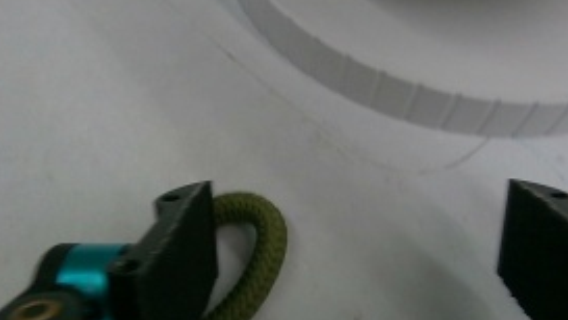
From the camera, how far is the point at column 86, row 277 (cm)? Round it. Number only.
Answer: 7
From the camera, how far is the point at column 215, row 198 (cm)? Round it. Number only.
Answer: 11
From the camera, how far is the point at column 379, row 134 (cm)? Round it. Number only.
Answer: 12
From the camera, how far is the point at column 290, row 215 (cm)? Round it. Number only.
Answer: 11
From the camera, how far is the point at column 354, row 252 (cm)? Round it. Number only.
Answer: 11
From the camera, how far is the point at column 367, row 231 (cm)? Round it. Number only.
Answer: 11
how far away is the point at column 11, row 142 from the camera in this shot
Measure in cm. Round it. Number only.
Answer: 12
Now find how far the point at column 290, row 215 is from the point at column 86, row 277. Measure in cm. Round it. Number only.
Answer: 5
